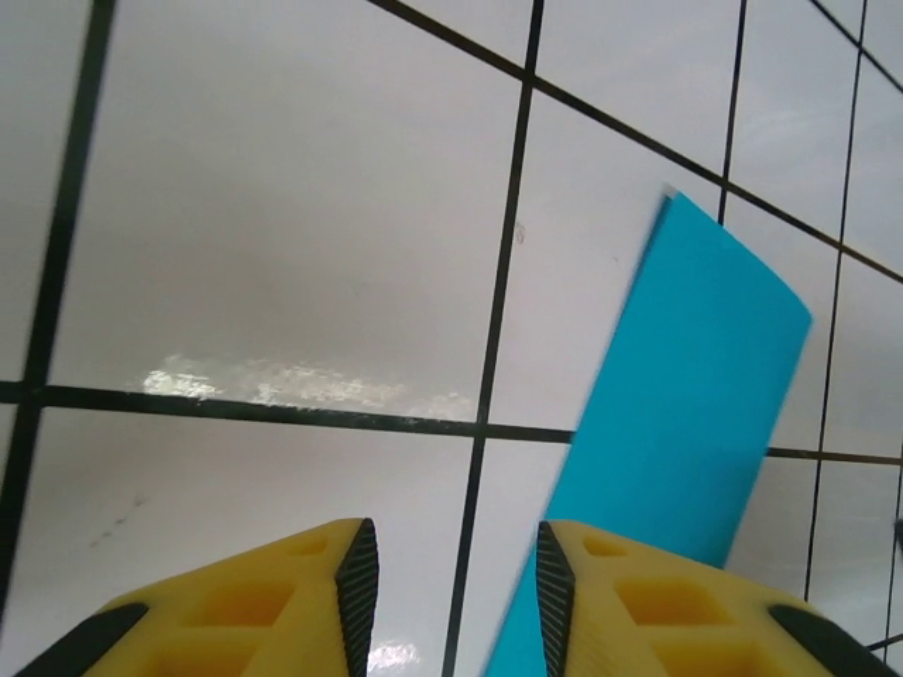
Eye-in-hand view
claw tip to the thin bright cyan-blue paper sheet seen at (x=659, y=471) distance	124 mm
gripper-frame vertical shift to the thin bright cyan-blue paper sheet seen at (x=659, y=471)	down by 55 mm
